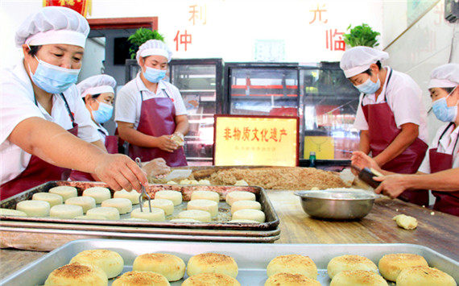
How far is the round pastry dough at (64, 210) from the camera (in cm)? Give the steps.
Edges: (49, 210), (83, 212)
Physical size: about 13.2 cm
Size in the image = sqrt((83 - 49)^2 + (212 - 210)^2) = 34 px
Focal length: about 330 px
Distance from the camera = focal length * physical size / size in the image = 330 * 13.2 / 34 = 128.1 cm
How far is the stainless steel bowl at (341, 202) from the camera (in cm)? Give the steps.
Edges: (294, 194), (378, 195)
Physical size: about 33.2 cm
Size in the image = sqrt((378 - 294)^2 + (195 - 194)^2) = 84 px
Distance from the camera = focal length * physical size / size in the image = 330 * 33.2 / 84 = 130.4 cm
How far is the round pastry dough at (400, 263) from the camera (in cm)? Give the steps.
Edges: (382, 275), (422, 256)
Physical size: about 11.7 cm
Size in the image = sqrt((422 - 382)^2 + (275 - 256)^2) = 44 px
Distance from the camera = focal length * physical size / size in the image = 330 * 11.7 / 44 = 87.7 cm
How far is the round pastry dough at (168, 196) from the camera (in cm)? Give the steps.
Edges: (155, 194), (182, 200)
Physical size: about 13.3 cm
Size in the image = sqrt((182 - 155)^2 + (200 - 194)^2) = 28 px
Distance from the camera = focal length * physical size / size in the image = 330 * 13.3 / 28 = 156.8 cm
